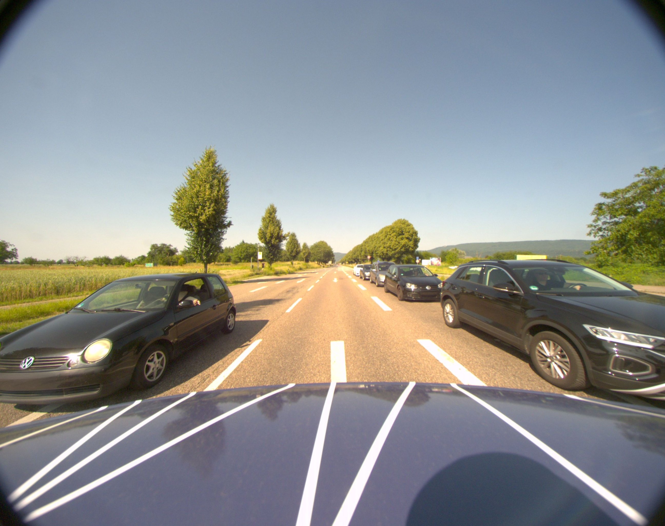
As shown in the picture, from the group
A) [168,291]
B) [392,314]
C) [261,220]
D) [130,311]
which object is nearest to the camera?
[168,291]

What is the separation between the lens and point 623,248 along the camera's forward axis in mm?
21890

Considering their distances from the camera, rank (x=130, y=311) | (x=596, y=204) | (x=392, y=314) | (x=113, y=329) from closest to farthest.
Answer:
1. (x=113, y=329)
2. (x=130, y=311)
3. (x=392, y=314)
4. (x=596, y=204)

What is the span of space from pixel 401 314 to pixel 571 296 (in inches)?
159

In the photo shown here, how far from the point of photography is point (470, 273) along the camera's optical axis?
4.96m

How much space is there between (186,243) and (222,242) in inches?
108

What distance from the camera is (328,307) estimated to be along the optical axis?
895cm

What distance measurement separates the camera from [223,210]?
18800mm

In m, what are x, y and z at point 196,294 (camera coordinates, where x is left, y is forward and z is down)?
(3.02, 5.14, 0.64)

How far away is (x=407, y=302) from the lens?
29.0 ft

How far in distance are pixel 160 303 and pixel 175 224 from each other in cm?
1692

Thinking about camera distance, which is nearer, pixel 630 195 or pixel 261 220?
pixel 630 195

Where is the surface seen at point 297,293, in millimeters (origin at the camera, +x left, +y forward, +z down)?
(2030, 13128, 1583)

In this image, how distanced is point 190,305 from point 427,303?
7.37m

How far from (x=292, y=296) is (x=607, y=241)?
103ft

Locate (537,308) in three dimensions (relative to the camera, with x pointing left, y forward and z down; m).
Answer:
(-2.73, 3.13, 0.58)

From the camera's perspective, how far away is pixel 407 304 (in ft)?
29.8

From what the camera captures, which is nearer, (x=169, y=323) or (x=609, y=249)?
(x=169, y=323)

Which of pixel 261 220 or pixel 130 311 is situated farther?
pixel 261 220

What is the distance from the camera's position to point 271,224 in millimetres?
37657

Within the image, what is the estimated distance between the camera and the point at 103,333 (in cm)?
299

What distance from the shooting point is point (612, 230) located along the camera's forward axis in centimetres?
2257

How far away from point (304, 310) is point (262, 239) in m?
30.8
